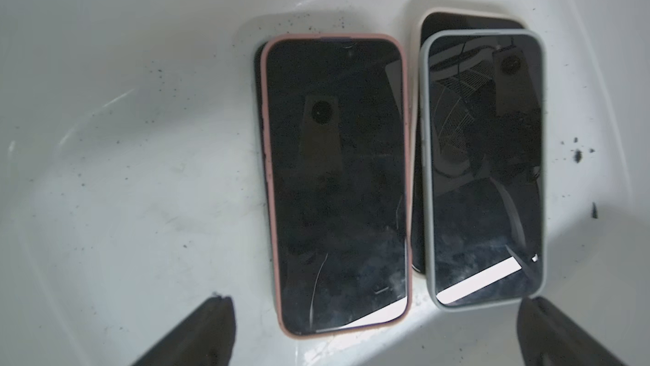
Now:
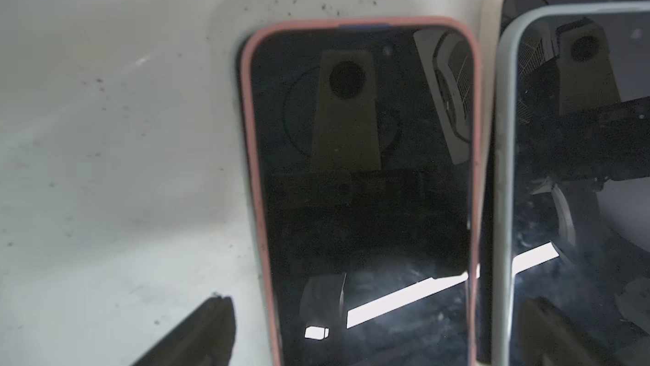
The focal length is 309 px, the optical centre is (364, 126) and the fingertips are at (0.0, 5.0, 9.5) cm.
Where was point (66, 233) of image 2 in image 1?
[125, 177]
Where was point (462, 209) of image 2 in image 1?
[400, 157]
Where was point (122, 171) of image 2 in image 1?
[169, 134]
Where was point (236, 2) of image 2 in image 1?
[252, 24]
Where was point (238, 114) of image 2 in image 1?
[254, 92]
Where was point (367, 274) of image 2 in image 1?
[337, 201]
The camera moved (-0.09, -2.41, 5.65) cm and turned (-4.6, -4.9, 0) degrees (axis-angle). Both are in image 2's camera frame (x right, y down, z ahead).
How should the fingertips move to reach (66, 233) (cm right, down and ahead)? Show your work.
Match in image 1: (125, 177)
Lens distortion: small
Corrected for the turn = (125, 177) rotated by (4.6, 4.9, 0) degrees = (167, 150)
Disparity in x = 167 - 66 = 101 px
Pixels from centre = 167 - 364 = -197 px
Depth = (focal length · move right - pixels from centre · move ahead) / disparity = (309 · (-0.09) - (-197) · 5.65) / 101 = (-27.81 - (-1113.05)) / 101 = 1085.24 / 101 = 10.7 cm
Right of the camera ≈ -10.4 cm
Down from the camera ≈ 3.4 cm
Offset = (right, down, depth) - fingertips = (-10.4, 3.4, 10.7) - (0.0, 5.0, 9.5) = (-10.4, -1.6, 1.2) cm
Between the fingers? no
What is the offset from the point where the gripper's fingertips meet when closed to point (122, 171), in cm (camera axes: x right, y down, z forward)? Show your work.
Match in image 1: (169, 134)
Lens distortion: small
Corrected for the turn = (169, 134) rotated by (4.6, 4.9, 0) degrees = (204, 109)
Disparity in x = 204 - 122 = 82 px
Pixels from centre = 204 - 364 = -160 px
Depth = (focal length · move right - pixels from centre · move ahead) / disparity = (309 · (-0.09) - (-160) · 5.65) / 82 = (-27.81 - (-904)) / 82 = 876.19 / 82 = 10.7 cm
Right of the camera = (x - centre x) · depth / focal length = (122 - 364) · 10.7 / 309 = -8.4 cm
Down from the camera = (y - centre y) · depth / focal length = (171 - 126) · 10.7 / 309 = 1.6 cm
Offset = (right, down, depth) - fingertips = (-8.4, 1.6, 10.7) - (0.0, 5.0, 9.5) = (-8.4, -3.4, 1.2) cm
Between the fingers? no
